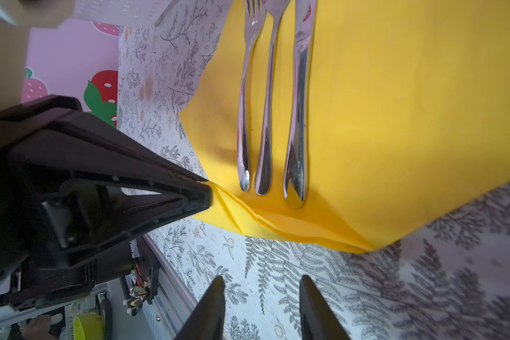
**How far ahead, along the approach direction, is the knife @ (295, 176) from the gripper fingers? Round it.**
2 in

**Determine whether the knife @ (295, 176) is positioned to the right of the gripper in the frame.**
yes

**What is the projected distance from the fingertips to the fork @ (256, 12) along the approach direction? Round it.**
5 in

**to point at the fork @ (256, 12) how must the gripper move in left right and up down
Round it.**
0 in to the left, then 5 in up

